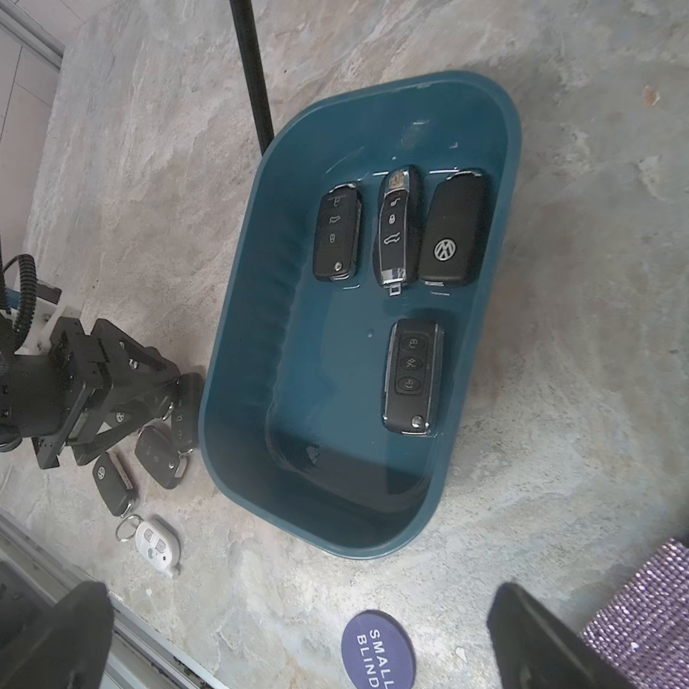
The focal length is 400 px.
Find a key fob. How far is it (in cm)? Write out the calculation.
Pixel: (412, 377)
Edge pixels: (385, 374), (439, 380)
Size in pixels = √((439 − 385)² + (380 − 374)²) = 54 px
True size ≈ 3.2 cm
Distance from the camera = focal length × true size ÷ size in pixels = 400 × 3.2 ÷ 54 = 23.7 cm
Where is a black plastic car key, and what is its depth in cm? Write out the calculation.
Pixel: (338, 218)
Edge pixels: (331, 280), (344, 183)
Size in pixels = √((344 − 331)² + (280 − 183)²) = 98 px
True size ≈ 7.0 cm
Distance from the camera = focal length × true size ÷ size in pixels = 400 × 7.0 ÷ 98 = 28.6 cm
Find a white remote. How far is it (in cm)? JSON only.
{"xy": [157, 547], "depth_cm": 36.5}
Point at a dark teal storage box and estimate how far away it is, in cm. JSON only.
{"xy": [302, 456], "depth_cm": 29.9}
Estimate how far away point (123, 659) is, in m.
0.383
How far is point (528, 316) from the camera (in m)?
0.233
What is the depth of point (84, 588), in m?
0.089
